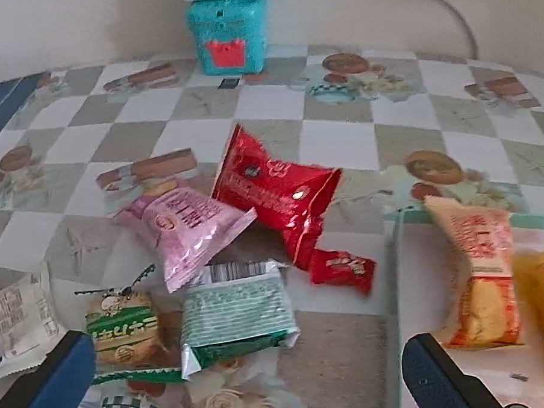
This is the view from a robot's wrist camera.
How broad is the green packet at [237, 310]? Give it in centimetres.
6.3 centimetres
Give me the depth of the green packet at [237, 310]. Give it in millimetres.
207 millimetres
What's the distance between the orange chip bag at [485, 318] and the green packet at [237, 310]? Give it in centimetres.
14.3 centimetres
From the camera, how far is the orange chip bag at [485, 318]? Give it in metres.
0.171 metres
